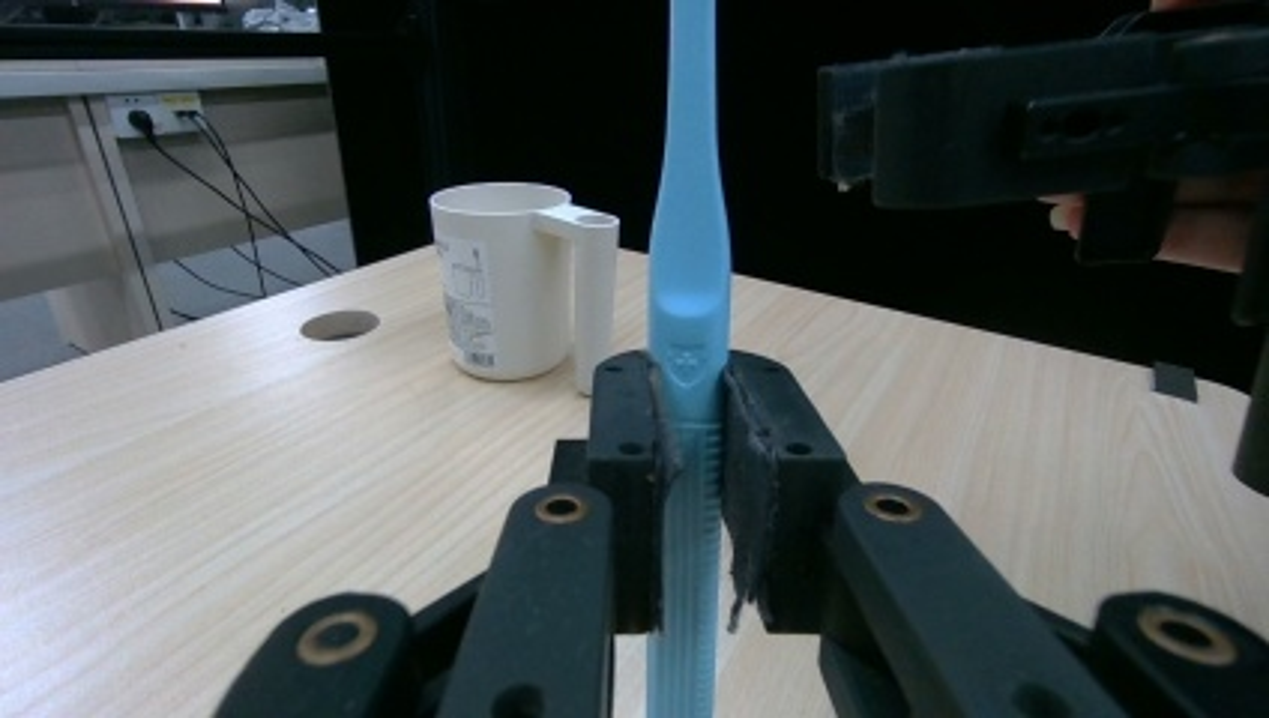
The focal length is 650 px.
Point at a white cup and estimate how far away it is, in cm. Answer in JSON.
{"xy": [513, 228], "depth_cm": 32.3}
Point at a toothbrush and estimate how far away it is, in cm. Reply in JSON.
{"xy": [689, 297], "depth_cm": 8.6}
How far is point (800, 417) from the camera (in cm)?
8.1
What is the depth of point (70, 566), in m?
0.238
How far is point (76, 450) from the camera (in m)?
0.299
